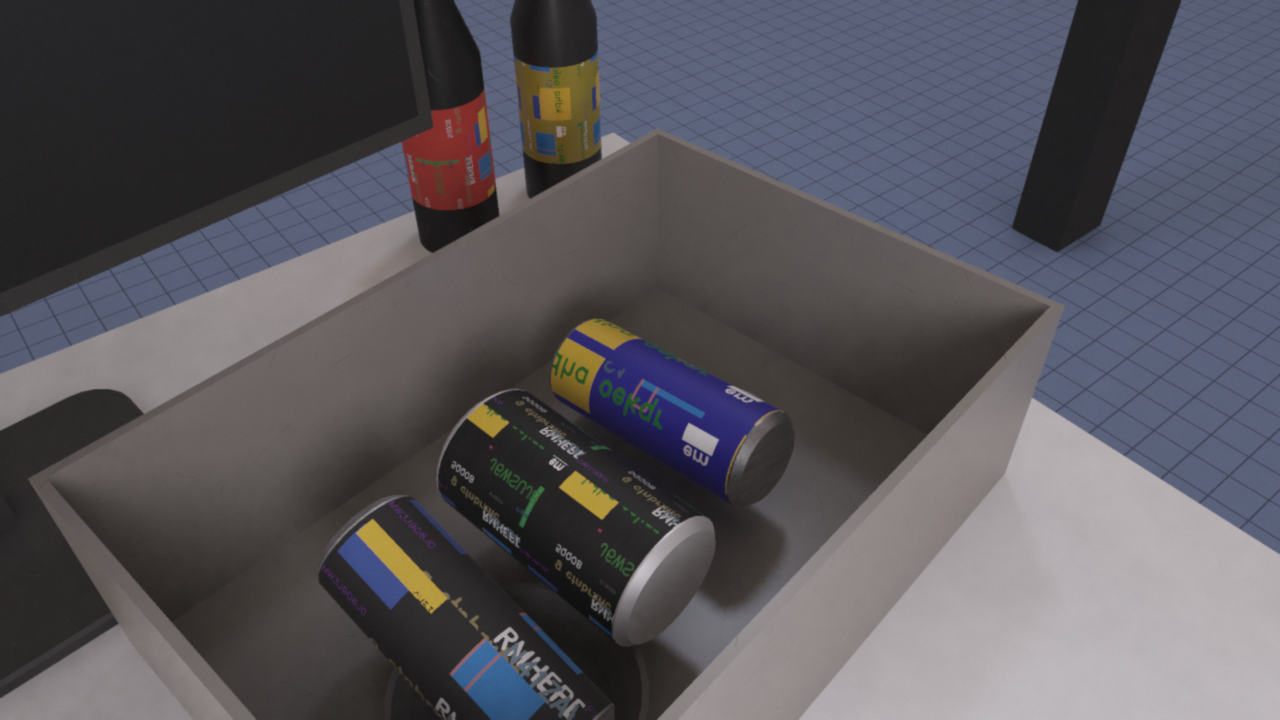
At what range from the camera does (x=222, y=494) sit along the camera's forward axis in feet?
1.543

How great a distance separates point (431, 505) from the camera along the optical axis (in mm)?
536

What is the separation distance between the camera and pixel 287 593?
49.5cm

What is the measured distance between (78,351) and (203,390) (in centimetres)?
26.4

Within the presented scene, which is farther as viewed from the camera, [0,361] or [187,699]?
[0,361]

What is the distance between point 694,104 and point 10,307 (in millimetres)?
1822

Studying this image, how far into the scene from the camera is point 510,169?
1.955 meters

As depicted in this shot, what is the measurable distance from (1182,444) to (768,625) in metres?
1.268

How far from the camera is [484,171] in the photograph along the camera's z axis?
68.2 centimetres

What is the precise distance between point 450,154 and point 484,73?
1.708 meters

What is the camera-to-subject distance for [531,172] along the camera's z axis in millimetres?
746

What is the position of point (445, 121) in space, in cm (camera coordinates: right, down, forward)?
(-12.6, -15.4, 64.1)

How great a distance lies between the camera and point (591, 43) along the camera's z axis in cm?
68.4

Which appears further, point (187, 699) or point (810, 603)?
point (187, 699)

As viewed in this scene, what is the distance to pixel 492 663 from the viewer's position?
0.390 m

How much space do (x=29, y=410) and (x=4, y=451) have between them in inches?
1.78

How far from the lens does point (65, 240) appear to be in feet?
1.505

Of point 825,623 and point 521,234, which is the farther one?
point 521,234

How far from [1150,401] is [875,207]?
1.986ft

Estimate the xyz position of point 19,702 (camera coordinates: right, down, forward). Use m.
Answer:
(-0.284, 0.157, 0.455)

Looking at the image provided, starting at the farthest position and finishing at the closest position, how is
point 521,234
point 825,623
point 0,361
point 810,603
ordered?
1. point 0,361
2. point 521,234
3. point 825,623
4. point 810,603

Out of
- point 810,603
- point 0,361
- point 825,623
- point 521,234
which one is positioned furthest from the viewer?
point 0,361

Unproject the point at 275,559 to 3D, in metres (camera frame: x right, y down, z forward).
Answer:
(-0.187, 0.103, 0.510)
